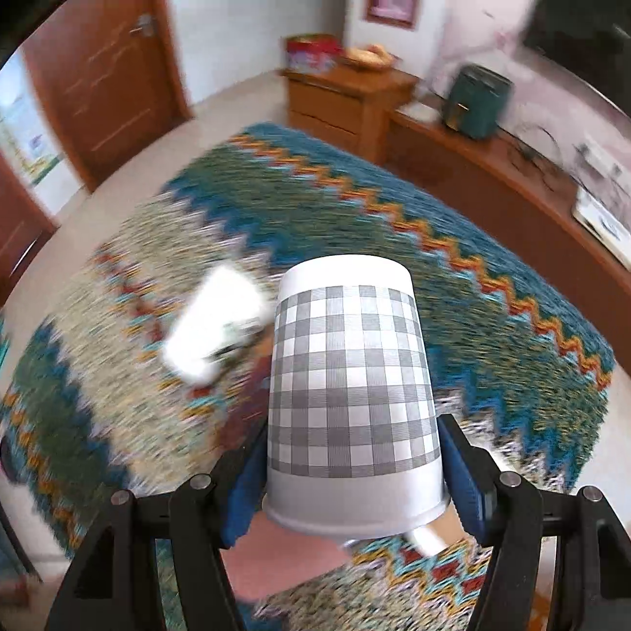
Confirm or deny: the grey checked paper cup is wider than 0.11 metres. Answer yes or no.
no
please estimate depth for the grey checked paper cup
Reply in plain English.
That's 0.078 metres.
